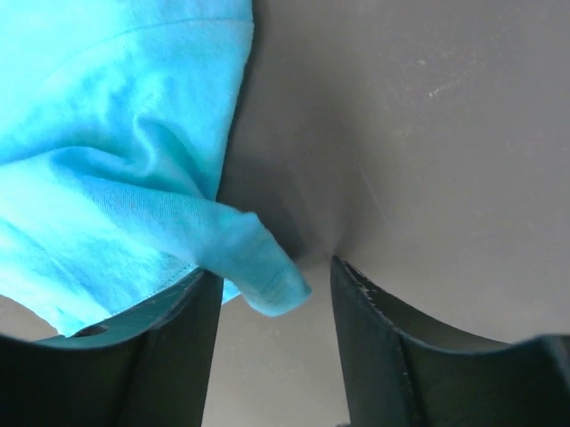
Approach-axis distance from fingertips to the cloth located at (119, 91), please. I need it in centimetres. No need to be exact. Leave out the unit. 4
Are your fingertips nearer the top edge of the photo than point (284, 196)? no
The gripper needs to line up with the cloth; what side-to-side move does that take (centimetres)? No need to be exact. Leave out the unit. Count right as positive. -6
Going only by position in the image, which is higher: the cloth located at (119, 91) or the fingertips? the cloth located at (119, 91)
